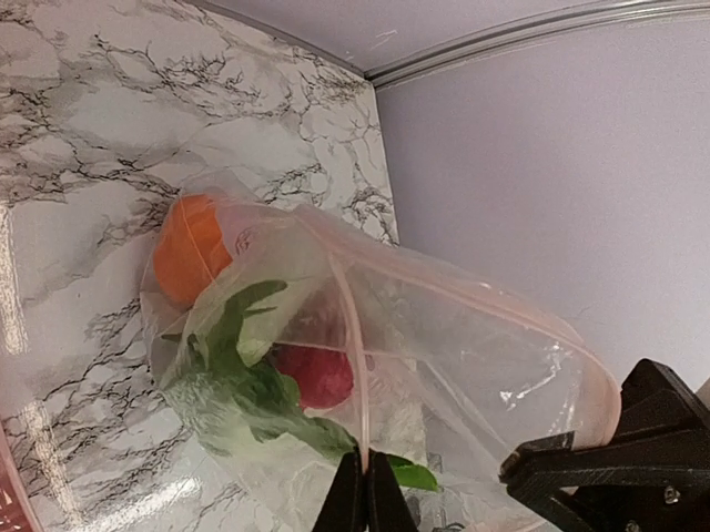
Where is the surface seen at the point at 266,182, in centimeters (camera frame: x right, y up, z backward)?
(-10.1, 9.7, -38.3)

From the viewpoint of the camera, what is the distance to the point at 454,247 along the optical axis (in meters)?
0.606

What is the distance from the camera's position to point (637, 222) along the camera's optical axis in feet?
1.449

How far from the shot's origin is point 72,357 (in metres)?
0.206

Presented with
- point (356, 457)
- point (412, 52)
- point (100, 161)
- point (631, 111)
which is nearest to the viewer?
point (356, 457)

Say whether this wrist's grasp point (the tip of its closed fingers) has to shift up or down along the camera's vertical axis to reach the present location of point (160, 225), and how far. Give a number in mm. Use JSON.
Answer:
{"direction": "up", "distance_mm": 93}

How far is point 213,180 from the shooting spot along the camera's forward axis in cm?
32.6

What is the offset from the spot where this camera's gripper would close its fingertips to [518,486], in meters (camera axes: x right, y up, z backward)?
(0.048, -0.014, -0.005)

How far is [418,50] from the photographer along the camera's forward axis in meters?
0.545

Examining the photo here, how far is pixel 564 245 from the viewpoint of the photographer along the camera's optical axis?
51.0cm

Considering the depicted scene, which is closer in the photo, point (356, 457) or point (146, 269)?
point (356, 457)

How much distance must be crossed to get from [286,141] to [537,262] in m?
0.403

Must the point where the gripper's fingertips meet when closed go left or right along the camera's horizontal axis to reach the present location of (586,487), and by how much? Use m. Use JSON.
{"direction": "right", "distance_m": 0.086}

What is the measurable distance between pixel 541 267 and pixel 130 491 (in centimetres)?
58.3

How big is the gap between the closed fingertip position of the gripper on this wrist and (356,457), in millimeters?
10

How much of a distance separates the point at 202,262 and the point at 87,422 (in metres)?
0.153

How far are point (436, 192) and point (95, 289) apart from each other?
519 millimetres

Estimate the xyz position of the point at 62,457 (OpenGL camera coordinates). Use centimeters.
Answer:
(-21.2, -13.0, -18.4)

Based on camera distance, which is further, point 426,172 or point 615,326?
point 426,172

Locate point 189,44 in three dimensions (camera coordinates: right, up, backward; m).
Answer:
(-0.174, 0.230, -0.301)

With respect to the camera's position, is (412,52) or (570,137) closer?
(570,137)

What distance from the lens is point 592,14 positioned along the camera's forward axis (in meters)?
0.398

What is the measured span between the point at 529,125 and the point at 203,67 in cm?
46.3

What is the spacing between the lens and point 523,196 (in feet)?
1.750

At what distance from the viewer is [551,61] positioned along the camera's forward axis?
0.470m

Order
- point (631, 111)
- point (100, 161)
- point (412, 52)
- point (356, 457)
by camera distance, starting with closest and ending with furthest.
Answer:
point (356, 457) < point (100, 161) < point (631, 111) < point (412, 52)

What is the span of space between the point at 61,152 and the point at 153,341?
0.163 metres
